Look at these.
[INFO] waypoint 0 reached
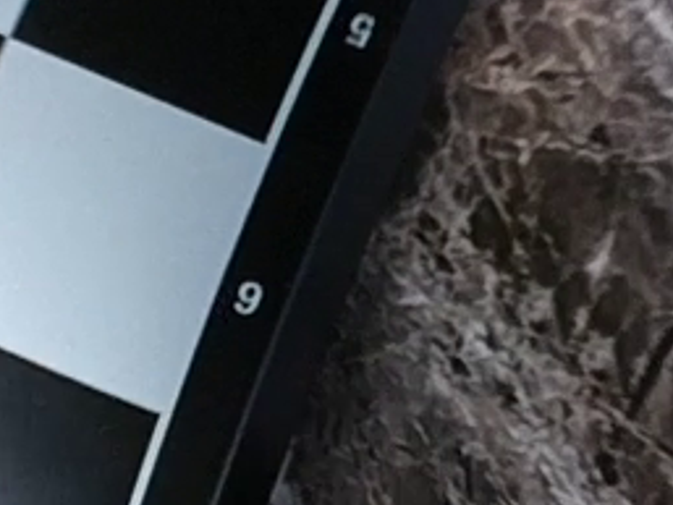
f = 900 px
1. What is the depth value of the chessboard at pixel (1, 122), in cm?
Around 9 centimetres.
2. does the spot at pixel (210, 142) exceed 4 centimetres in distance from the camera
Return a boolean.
True
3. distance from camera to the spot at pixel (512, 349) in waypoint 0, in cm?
Around 12 centimetres.
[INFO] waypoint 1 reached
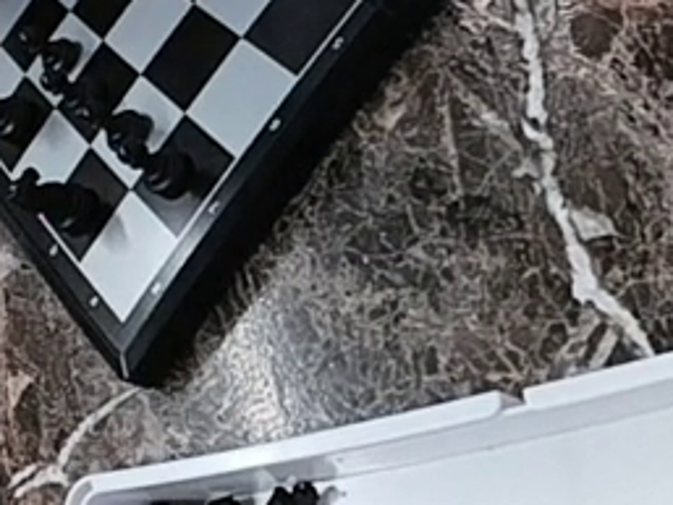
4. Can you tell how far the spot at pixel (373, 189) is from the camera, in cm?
Around 27 centimetres.
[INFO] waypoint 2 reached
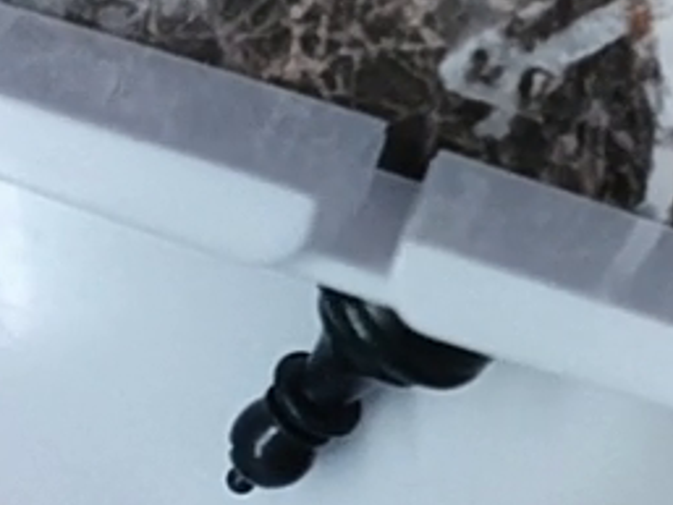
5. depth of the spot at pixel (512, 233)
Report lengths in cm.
Around 7 centimetres.
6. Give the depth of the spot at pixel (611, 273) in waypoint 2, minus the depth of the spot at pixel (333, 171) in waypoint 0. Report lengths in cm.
-3 centimetres.
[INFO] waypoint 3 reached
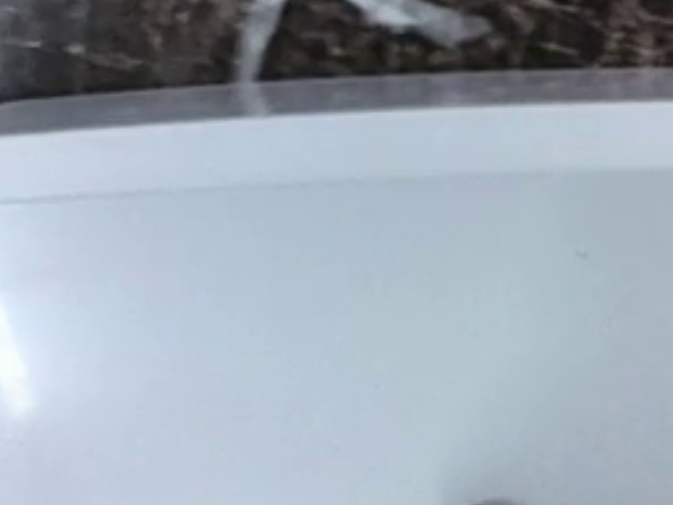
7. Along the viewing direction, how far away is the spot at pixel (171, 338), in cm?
Around 11 centimetres.
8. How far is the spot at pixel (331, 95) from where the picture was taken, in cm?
Around 10 centimetres.
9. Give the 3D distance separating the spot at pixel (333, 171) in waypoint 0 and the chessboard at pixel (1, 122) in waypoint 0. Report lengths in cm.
Around 4 centimetres.
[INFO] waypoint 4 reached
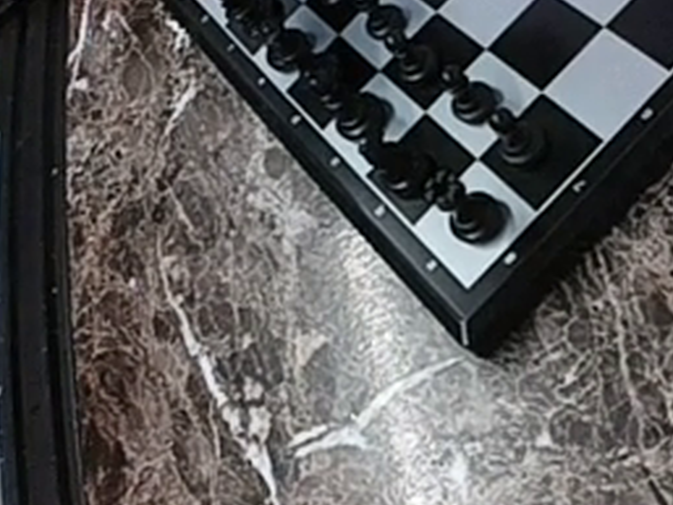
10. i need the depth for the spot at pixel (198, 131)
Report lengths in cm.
Around 41 centimetres.
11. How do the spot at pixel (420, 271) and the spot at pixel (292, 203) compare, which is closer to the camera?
The spot at pixel (420, 271).
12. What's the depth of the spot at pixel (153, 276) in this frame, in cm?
Around 39 centimetres.
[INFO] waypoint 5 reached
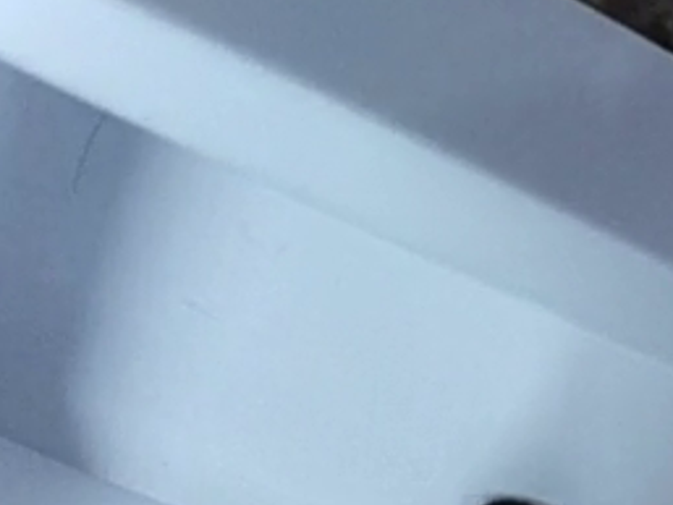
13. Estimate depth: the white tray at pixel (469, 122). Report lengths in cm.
Around 4 centimetres.
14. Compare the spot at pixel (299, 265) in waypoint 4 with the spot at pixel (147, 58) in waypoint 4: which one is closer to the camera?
The spot at pixel (299, 265) in waypoint 4.
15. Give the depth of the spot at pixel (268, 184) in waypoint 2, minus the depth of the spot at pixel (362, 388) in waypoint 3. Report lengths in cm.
-6 centimetres.
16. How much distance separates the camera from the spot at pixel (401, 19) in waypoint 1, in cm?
Around 27 centimetres.
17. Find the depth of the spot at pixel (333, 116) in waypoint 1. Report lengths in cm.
Around 28 centimetres.
